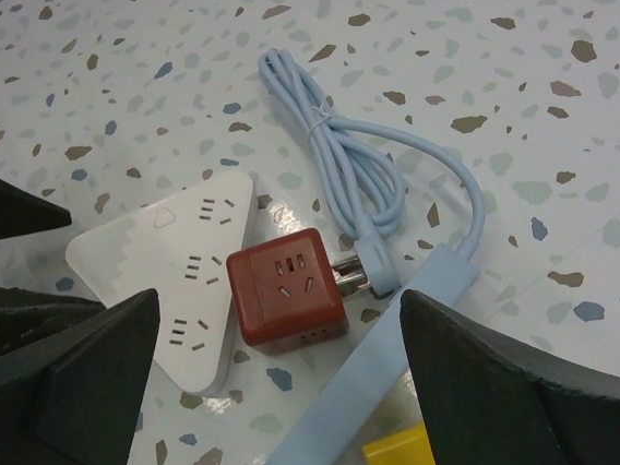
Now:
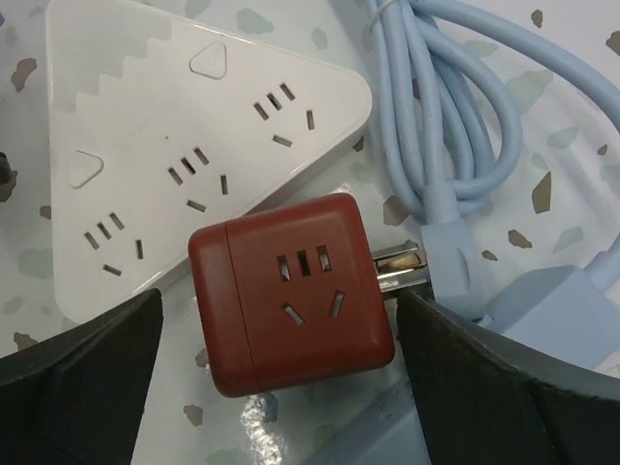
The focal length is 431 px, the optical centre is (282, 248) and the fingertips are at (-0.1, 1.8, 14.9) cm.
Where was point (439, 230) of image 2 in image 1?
[364, 240]
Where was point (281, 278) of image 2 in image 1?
[278, 274]
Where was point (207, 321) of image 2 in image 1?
[238, 303]
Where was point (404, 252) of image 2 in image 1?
[351, 261]
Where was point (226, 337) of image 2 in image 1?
[248, 309]
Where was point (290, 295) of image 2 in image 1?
[283, 282]
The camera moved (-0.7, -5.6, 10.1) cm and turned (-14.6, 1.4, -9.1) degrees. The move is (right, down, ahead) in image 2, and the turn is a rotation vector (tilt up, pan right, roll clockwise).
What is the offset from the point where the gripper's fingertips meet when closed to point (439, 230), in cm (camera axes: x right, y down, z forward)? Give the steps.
Match in image 1: (364, 240)
Lens distortion: small
With the camera's turn undone = (364, 240) rotated by (14.6, -1.4, 9.1) degrees = (365, 141)
Disparity in y = 141 − 230 = -89 px
Pixels from centre = 141 − 248 = -107 px
Depth = (focal length × move down − pixels from centre × move ahead) / disparity = (431 × (-5.6) − (-107) × 10.1) / (-89) = (-2413.6 − (-1080.7)) / (-89) = -1332.9 / (-89) = 15.0 cm
Right of the camera = (x − centre x) × depth / focal length = (439 − 282) × 15.0 / 431 = 5.5 cm
Down from the camera = (y − centre y) × depth / focal length = (230 − 248) × 15.0 / 431 = -0.6 cm
From the fingertips = (right, down, depth) − fingertips = (5.5, -0.6, 15.0) − (-0.1, 1.8, 14.9) = (5.6, -2.4, 0.1) cm
Between the fingers? no
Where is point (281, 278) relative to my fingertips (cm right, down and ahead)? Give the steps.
Match in image 1: (278, 274)
Lens distortion: small
With the camera's turn undone = (278, 274) rotated by (14.6, -1.4, 9.1) degrees = (272, 162)
Disparity in y = 162 − 278 = -116 px
Pixels from centre = 162 − 248 = -86 px
Depth = (focal length × move down − pixels from centre × move ahead) / disparity = (431 × (-5.6) − (-86) × 10.1) / (-116) = (-2413.6 − (-868.6)) / (-116) = -1545 / (-116) = 13.3 cm
Right of the camera = (x − centre x) × depth / focal length = (281 − 282) × 13.3 / 431 = 0.0 cm
Down from the camera = (y − centre y) × depth / focal length = (278 − 248) × 13.3 / 431 = 0.9 cm
From the fingertips = (right, down, depth) − fingertips = (0.0, 0.9, 13.3) − (-0.1, 1.8, 14.9) = (0.1, -0.9, -1.6) cm
Between the fingers? no
